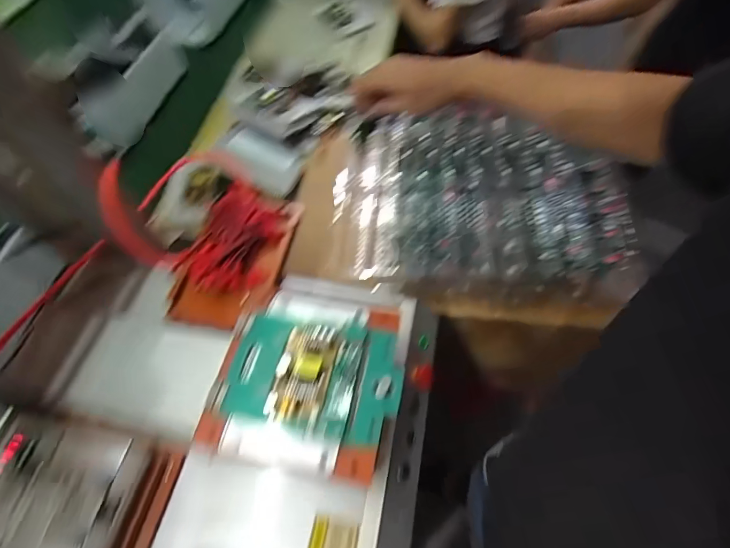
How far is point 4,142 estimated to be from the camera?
17.28 inches

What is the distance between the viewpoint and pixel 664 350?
433 millimetres

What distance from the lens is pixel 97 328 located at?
52.8 centimetres

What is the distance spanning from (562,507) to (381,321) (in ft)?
0.95

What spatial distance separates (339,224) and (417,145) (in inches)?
7.83

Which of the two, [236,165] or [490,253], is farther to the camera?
[236,165]

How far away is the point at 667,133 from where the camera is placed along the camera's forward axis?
35.4cm

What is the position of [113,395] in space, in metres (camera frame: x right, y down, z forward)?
(-0.316, 0.153, 0.486)

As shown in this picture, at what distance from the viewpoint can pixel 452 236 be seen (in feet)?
1.99

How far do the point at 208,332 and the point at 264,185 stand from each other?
409 millimetres

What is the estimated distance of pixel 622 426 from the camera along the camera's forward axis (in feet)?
1.45

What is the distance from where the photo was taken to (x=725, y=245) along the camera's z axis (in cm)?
39.7

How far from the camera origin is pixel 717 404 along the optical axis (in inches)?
16.16

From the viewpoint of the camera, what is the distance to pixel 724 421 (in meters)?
0.40

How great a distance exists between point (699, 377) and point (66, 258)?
3.008ft

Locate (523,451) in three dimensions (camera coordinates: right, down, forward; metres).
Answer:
(0.191, 0.214, 0.463)

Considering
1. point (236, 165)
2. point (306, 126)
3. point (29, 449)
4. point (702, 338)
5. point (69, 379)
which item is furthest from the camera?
point (306, 126)

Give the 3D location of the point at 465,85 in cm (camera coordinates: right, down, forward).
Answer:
(12.6, -23.5, 48.1)

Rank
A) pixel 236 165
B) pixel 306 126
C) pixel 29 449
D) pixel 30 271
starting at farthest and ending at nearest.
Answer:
pixel 306 126 > pixel 236 165 > pixel 30 271 > pixel 29 449

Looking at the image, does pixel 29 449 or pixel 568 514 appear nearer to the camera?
pixel 29 449

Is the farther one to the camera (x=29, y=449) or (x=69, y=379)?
(x=69, y=379)

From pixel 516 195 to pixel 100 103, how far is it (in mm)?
1276

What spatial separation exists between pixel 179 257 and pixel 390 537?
48.6 centimetres
